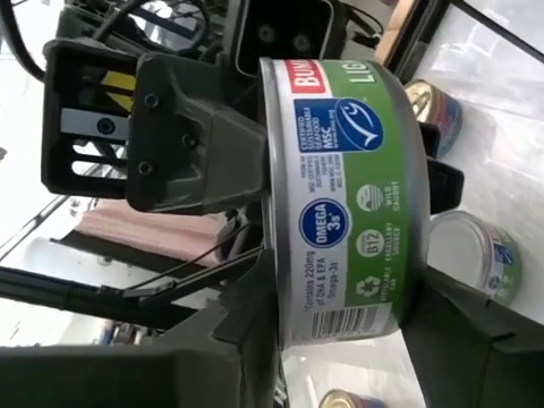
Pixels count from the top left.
Measured from the camera, the green label at x=341, y=194 is eight centimetres away.
In the real scene, pixel x=96, y=220 and the green label at x=341, y=194 are separated by three hundred one centimetres, point to point.
The actual distance between pixel x=530, y=331 and pixel x=346, y=298 is close to four centimetres.
Of pixel x=96, y=220 and pixel x=149, y=57, the lower depth value goes to pixel x=149, y=57.
